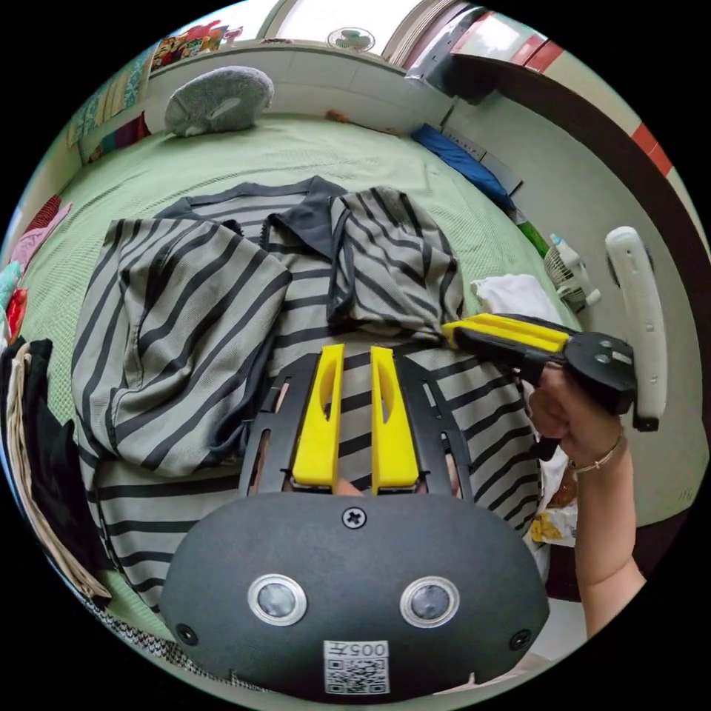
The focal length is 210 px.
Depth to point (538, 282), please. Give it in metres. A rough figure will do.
0.30 metres
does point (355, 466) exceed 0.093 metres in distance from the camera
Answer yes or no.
yes
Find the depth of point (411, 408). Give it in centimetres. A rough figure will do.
9 centimetres
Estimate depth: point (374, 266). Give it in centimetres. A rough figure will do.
20 centimetres
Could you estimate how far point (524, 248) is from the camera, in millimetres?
521 millimetres
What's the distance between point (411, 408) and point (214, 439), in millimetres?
128 millimetres
